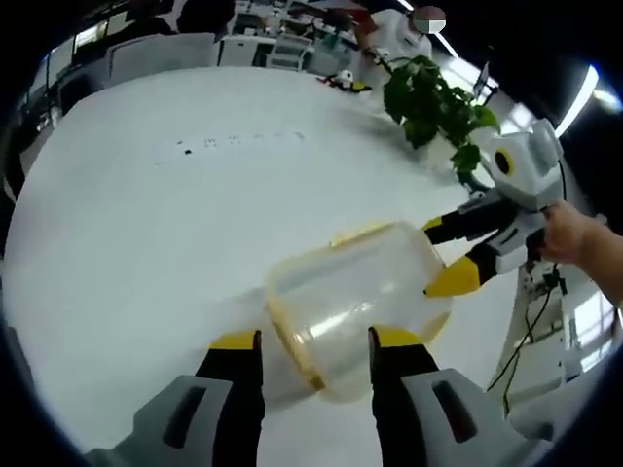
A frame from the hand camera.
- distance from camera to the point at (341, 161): 36.2 centimeters
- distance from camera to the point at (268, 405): 13.0 centimeters
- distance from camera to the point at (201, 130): 28.4 centimeters
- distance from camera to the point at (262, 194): 25.4 centimeters
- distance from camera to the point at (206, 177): 23.7 centimeters
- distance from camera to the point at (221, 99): 36.7 centimeters
